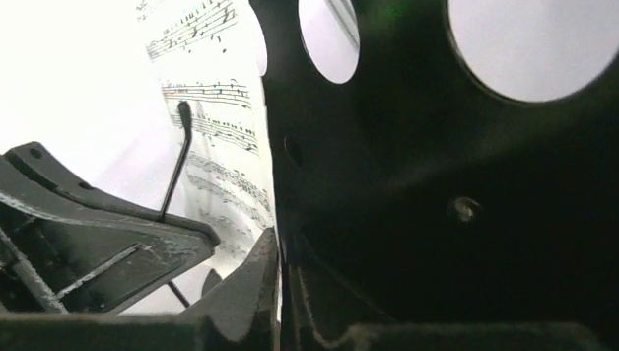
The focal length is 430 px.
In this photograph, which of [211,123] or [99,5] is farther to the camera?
[99,5]

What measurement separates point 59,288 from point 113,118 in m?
0.462

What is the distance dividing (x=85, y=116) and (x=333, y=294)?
610 mm

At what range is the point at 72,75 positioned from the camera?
22.62 inches

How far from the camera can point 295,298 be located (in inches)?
3.44

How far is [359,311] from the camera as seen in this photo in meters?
0.080

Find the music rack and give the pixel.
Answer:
(556, 247)

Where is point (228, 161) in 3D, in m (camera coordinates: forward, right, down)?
(0.180, -0.035, -0.006)

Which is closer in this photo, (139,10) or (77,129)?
(139,10)

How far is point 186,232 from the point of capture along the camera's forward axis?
0.207 metres

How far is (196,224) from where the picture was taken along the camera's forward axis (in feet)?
0.697

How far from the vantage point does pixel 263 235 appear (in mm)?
135

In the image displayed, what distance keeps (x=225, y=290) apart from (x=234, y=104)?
0.259 ft

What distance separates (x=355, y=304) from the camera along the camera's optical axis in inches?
3.28

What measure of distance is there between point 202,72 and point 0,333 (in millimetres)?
145

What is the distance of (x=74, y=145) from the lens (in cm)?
59.2

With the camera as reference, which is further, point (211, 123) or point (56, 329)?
point (211, 123)

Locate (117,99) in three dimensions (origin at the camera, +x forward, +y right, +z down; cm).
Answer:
(60.9, -28.1, -11.2)
